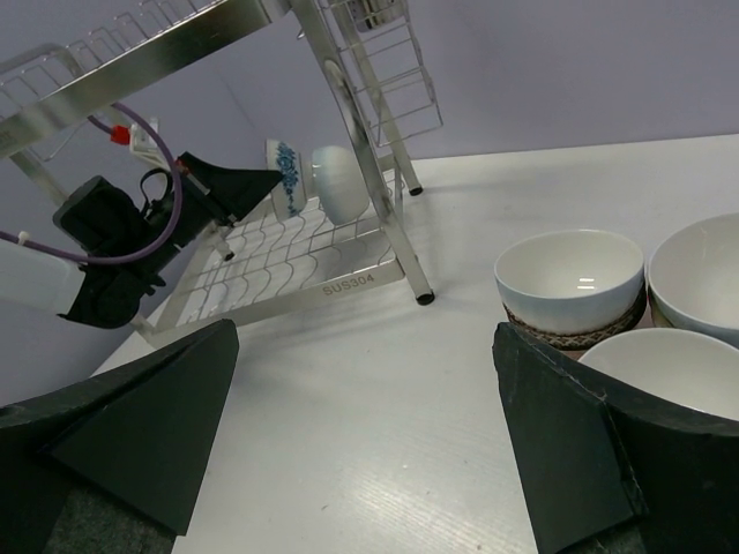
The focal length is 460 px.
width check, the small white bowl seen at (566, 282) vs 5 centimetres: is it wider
yes

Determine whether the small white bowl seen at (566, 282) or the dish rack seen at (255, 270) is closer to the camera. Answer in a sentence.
The small white bowl is the nearer one.

